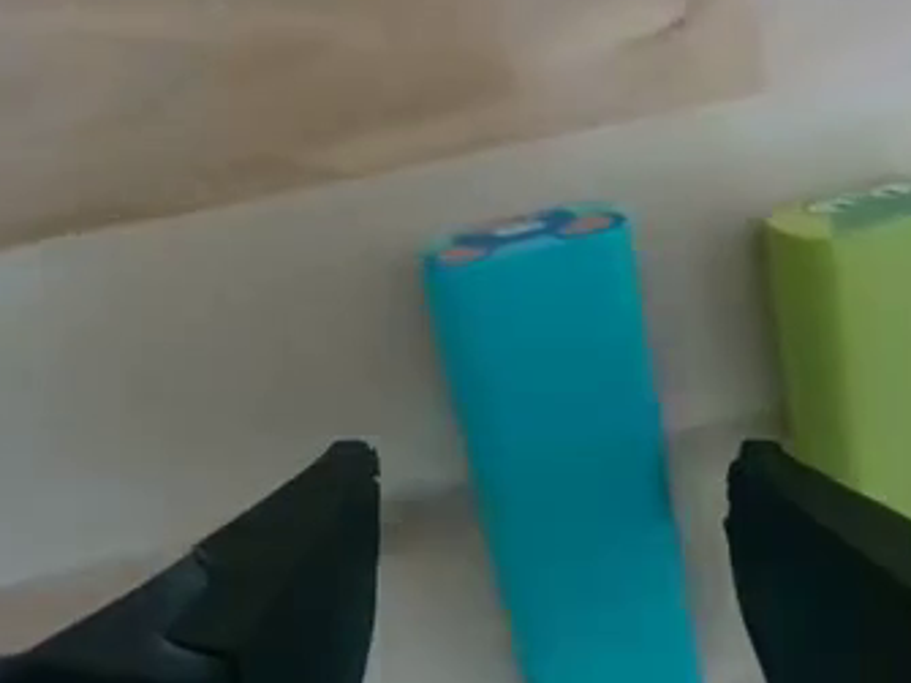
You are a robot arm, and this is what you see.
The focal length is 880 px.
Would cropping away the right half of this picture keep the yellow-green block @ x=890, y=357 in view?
No.
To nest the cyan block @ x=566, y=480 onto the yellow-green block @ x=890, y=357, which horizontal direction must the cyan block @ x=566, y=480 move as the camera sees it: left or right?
Right.
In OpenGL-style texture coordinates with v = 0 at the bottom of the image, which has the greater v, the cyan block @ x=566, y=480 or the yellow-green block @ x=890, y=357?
The yellow-green block.
